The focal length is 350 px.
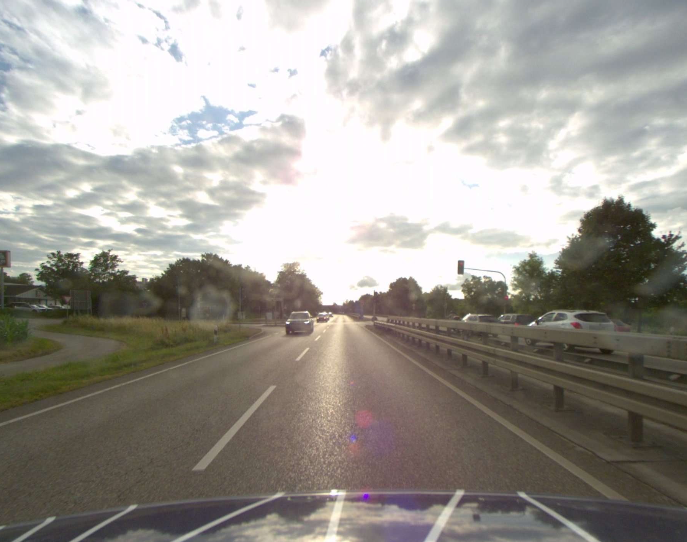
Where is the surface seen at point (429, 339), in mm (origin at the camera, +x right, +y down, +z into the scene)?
(2718, 2200, 10862)

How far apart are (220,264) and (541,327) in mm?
62585

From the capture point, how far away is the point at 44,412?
5943mm

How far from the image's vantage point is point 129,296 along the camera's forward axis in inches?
2918

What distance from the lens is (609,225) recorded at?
31.2 meters

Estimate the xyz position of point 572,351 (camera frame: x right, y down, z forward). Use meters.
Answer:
(2.94, 1.04, 4.38)

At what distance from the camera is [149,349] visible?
17.1m

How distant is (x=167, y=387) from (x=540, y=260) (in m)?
40.2

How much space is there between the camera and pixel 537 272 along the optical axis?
36871mm

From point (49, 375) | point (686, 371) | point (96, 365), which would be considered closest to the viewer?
point (686, 371)

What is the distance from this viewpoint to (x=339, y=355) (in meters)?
13.1

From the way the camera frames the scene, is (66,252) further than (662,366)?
Yes

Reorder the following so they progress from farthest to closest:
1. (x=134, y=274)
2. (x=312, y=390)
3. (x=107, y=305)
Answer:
(x=134, y=274)
(x=107, y=305)
(x=312, y=390)

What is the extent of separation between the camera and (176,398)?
675cm

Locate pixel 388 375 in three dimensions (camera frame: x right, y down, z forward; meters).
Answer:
(1.14, 2.69, 8.67)

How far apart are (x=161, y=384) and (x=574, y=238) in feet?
114

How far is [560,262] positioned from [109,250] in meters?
75.2

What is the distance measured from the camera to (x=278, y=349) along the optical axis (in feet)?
50.6

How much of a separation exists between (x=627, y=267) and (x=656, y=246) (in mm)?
2984

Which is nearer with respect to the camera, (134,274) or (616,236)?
(616,236)

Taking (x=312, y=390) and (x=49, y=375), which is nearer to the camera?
(x=312, y=390)

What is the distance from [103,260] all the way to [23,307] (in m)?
15.0

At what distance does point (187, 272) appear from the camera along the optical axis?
6198cm
